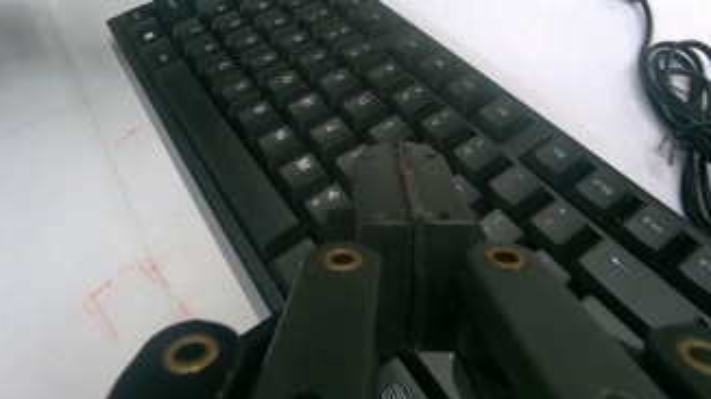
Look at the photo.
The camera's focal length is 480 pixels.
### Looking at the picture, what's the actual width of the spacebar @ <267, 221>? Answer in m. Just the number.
0.018

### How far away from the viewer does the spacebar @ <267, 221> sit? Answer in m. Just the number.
0.166

